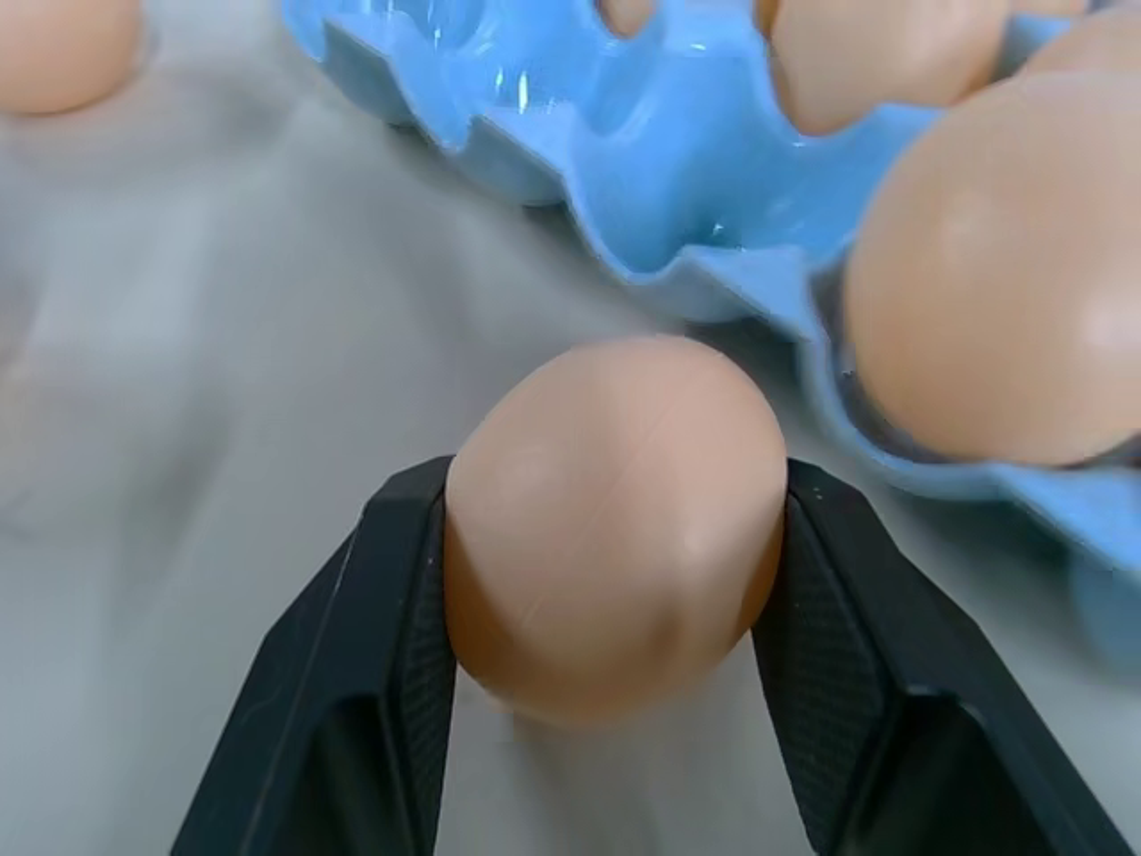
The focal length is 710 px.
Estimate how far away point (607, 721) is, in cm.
7.6
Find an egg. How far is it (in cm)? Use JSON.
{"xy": [615, 494], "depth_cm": 7.1}
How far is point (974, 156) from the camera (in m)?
0.085
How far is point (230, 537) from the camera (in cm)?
11.2
